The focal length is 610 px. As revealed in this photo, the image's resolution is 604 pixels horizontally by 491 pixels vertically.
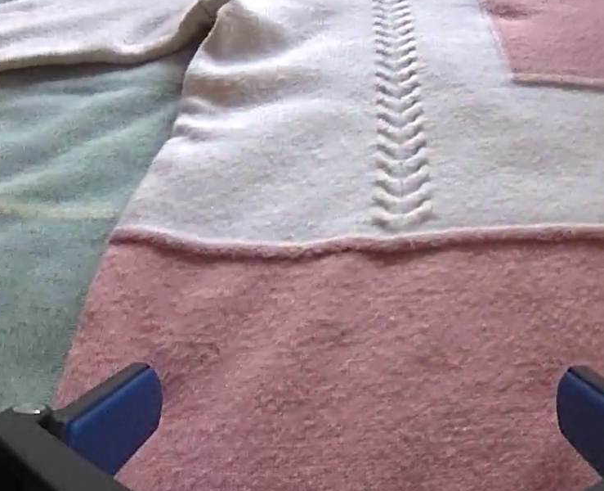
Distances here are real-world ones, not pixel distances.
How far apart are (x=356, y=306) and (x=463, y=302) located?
32mm

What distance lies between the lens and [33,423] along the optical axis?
0.09 metres

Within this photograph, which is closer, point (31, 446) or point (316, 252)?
point (31, 446)

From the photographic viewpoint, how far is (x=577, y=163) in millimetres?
219

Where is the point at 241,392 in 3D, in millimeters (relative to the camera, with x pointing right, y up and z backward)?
(-17, -40, -165)

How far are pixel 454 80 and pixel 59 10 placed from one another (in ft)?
0.89

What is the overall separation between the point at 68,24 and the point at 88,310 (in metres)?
0.24

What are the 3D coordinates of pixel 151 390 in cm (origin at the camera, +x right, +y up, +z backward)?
(-3.4, -3.2, -13.1)

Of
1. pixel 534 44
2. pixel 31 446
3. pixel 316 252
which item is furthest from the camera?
pixel 534 44

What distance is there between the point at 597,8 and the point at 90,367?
12.99 inches

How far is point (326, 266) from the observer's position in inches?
7.65

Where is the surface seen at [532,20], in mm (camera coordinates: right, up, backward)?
(126, 125, -304)

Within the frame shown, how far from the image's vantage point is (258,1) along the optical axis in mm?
332

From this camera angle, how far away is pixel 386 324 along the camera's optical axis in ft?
0.58

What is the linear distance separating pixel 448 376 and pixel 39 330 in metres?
0.13

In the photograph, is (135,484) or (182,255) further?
(182,255)

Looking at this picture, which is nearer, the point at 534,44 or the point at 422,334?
the point at 422,334

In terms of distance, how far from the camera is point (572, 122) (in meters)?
0.24

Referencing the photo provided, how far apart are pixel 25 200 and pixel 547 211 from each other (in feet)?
0.67

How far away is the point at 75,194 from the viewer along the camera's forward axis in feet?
0.78

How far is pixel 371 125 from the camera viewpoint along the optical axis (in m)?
0.25

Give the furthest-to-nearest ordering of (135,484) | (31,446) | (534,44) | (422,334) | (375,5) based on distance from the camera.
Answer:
1. (375,5)
2. (534,44)
3. (422,334)
4. (135,484)
5. (31,446)

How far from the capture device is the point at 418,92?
259mm
